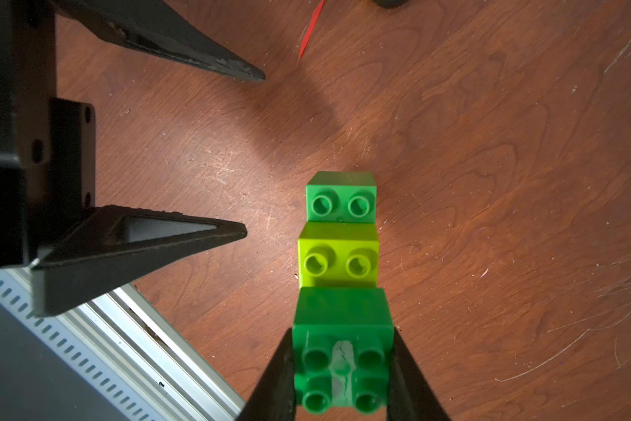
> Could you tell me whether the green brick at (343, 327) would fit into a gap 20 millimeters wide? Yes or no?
No
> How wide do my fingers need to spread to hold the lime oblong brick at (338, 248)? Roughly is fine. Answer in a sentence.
It's about 31 millimeters across.
